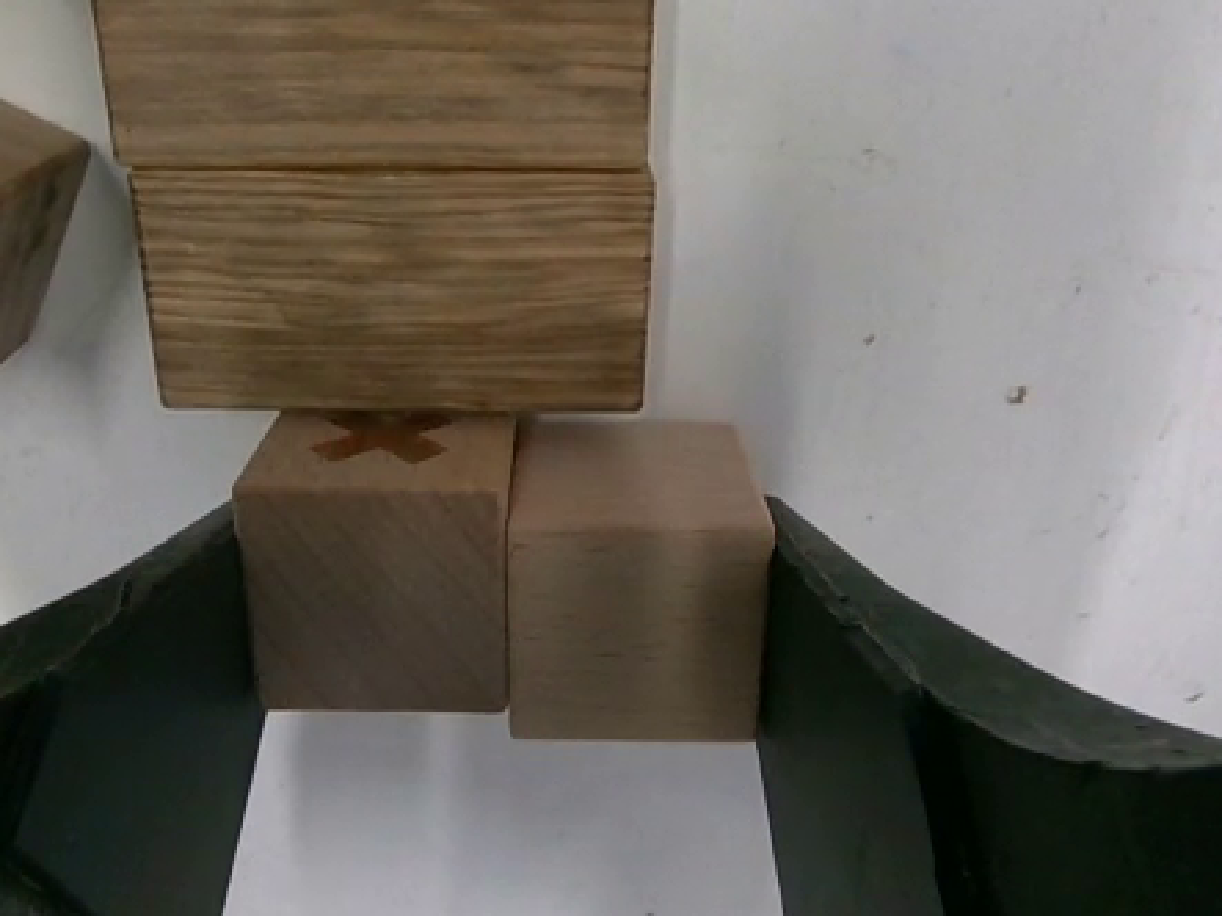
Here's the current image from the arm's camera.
<question>To crop away whatever lies beyond the cross, on the side opposite the plain cube at column 644, row 531, which edge of the image would you trim, left or right?</question>
<answer>left</answer>
<question>Is it false that the cross sits left of the photo's centre?</question>
<answer>no</answer>
